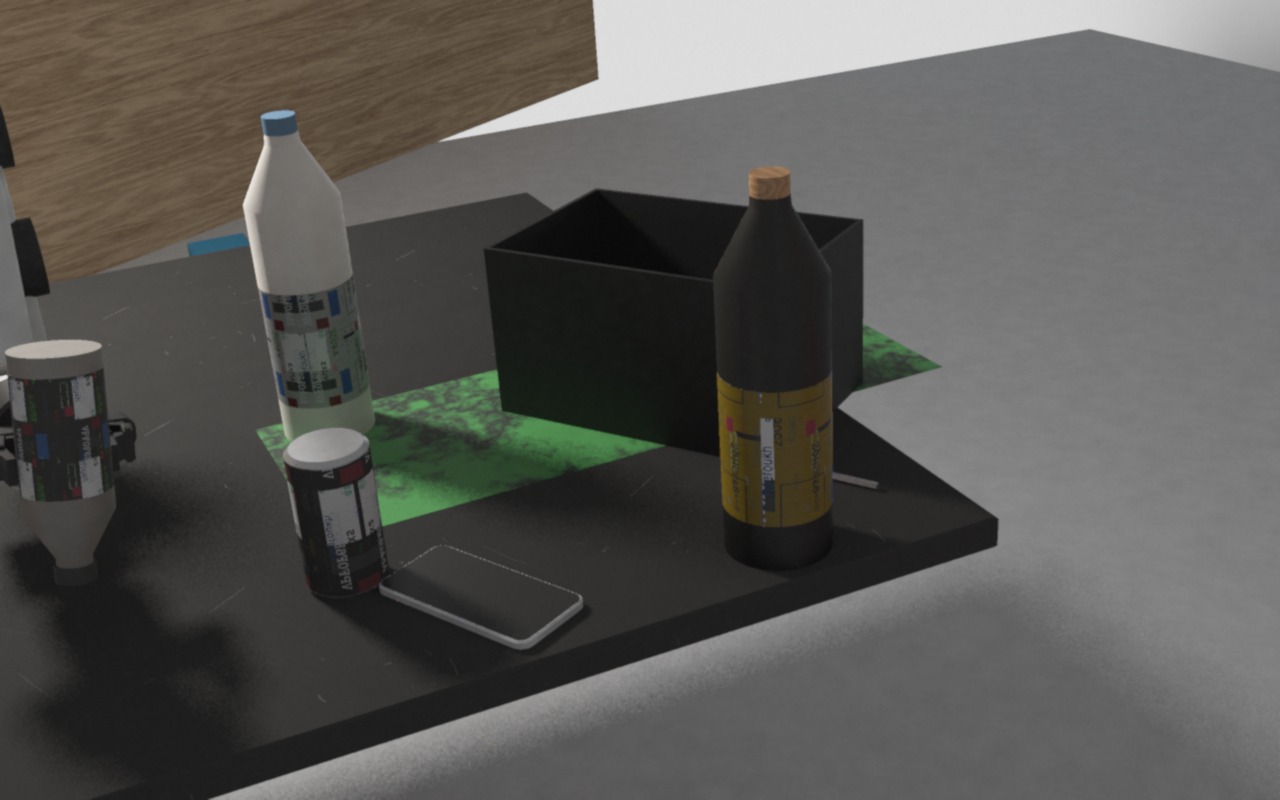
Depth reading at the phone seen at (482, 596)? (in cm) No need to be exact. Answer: 114 cm
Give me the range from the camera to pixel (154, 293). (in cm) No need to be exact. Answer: 183 cm
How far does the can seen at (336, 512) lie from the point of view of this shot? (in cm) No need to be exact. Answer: 112 cm
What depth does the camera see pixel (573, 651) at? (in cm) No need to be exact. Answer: 108 cm
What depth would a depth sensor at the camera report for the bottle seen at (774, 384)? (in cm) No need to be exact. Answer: 109 cm
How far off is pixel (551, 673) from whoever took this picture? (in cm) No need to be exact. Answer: 108 cm
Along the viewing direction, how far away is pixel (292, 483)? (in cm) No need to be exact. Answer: 112 cm
